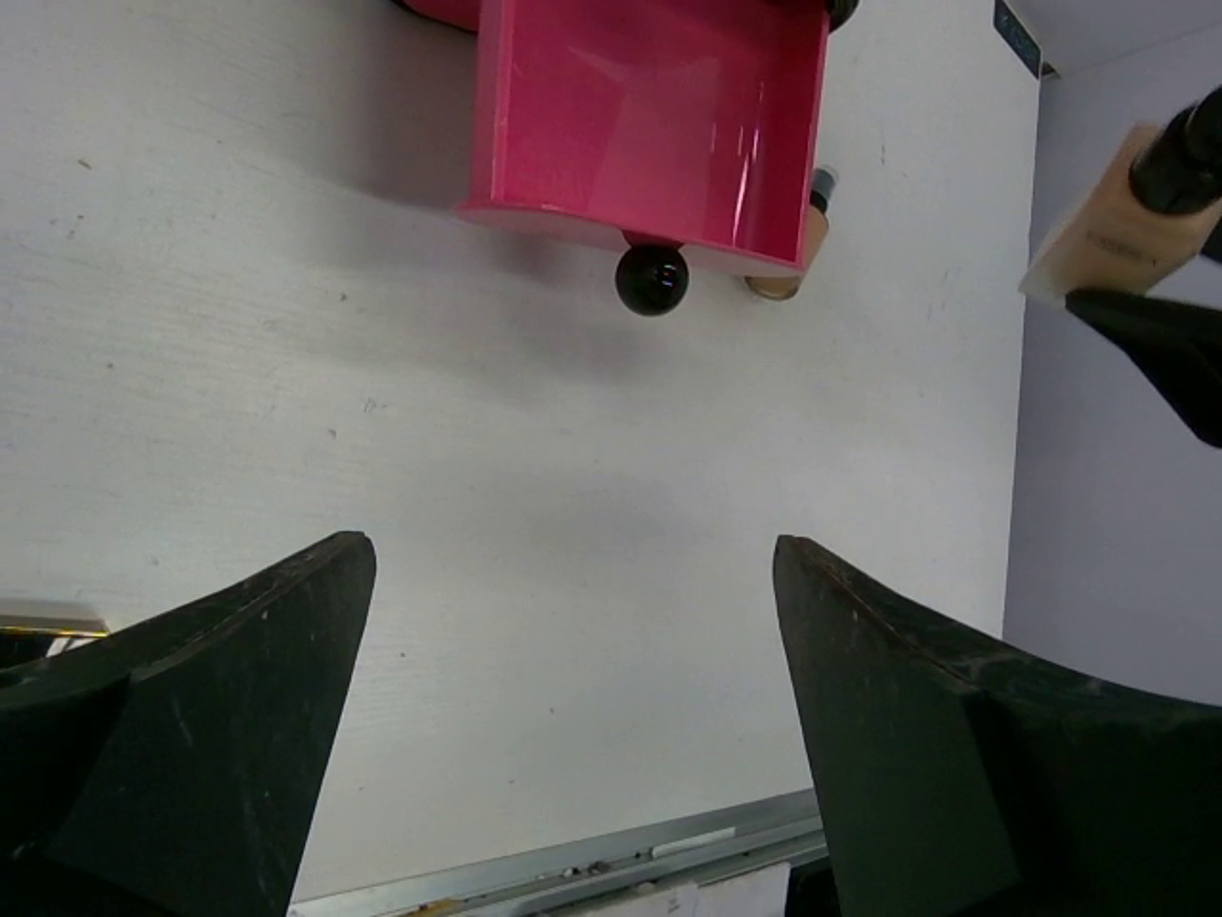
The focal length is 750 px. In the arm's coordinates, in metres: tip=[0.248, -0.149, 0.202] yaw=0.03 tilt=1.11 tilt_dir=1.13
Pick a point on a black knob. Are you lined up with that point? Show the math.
Black knob: at (650, 281)
Where the gripper would land if it went straight down: (264, 522)
Offset right in the image ≈ 0.118 m
Offset up in the image ≈ 0.096 m
Image right, in the arm's axes = (cos(yaw), sin(yaw)) = (cos(0.03), sin(0.03)) = (1.000, 0.030)
Image up, in the arm's axes = (-sin(yaw), cos(yaw)) = (-0.030, 1.000)
Move = offset right * image right + offset up * image up = 0.118 * (1.000, 0.030) + 0.096 * (-0.030, 1.000) = (0.115, 0.100) m
Goal = tip + move = (0.248, -0.149) + (0.115, 0.100) = (0.363, -0.049) m
Distance to move = sqrt(0.115^2 + 0.100^2) = 0.152 m
Lined up (within 0.02 m)? 0.152 >= 0.02, so no
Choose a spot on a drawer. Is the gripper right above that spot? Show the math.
Drawer: at (650, 115)
Where the gripper would land if it went straight down: (264, 522)
Offset right in the image ≈ 0.130 m
Offset up in the image ≈ 0.173 m
Image right, in the arm's axes = (cos(yaw), sin(yaw)) = (cos(0.03), sin(0.03)) = (1.000, 0.030)
Image up, in the arm's axes = (-sin(yaw), cos(yaw)) = (-0.030, 1.000)
Move = offset right * image right + offset up * image up = 0.130 * (1.000, 0.030) + 0.173 * (-0.030, 1.000) = (0.125, 0.177) m
Goal = tip + move = (0.248, -0.149) + (0.125, 0.177) = (0.373, 0.028) m
Distance to move = sqrt(0.125^2 + 0.177^2) = 0.217 m
Lined up (within 0.02 m)? 0.217 >= 0.02, so no
